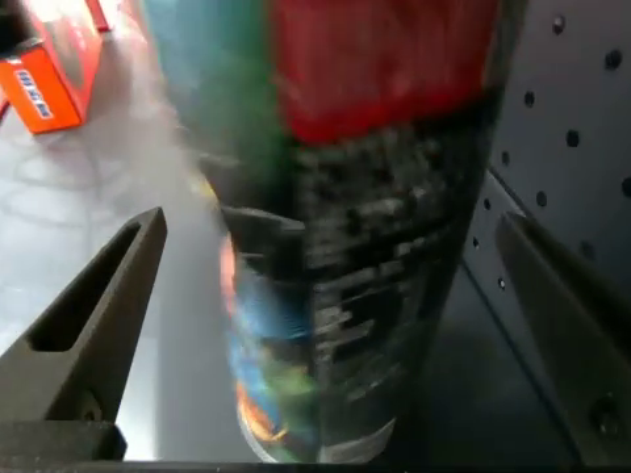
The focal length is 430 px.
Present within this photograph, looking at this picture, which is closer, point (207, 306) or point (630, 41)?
point (630, 41)

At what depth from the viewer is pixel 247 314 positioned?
0.093 m

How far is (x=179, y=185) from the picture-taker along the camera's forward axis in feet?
0.926

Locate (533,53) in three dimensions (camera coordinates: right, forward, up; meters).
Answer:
(0.087, 0.174, 0.074)

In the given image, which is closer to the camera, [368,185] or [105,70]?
[368,185]

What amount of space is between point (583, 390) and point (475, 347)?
127 millimetres

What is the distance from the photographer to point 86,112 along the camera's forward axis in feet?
1.077

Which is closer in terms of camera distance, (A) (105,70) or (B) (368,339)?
(B) (368,339)

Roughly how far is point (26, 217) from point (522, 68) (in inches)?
10.89

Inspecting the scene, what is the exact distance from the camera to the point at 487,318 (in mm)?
219

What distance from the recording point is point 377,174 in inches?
2.60

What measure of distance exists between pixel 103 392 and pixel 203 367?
0.411 feet

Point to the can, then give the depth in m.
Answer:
[371, 263], 0.078 m

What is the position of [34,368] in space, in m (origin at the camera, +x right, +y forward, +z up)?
(-0.047, 0.070, -0.022)

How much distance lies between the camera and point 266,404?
115 millimetres

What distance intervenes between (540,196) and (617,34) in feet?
0.217

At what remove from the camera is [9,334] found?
202mm

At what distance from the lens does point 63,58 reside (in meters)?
0.300
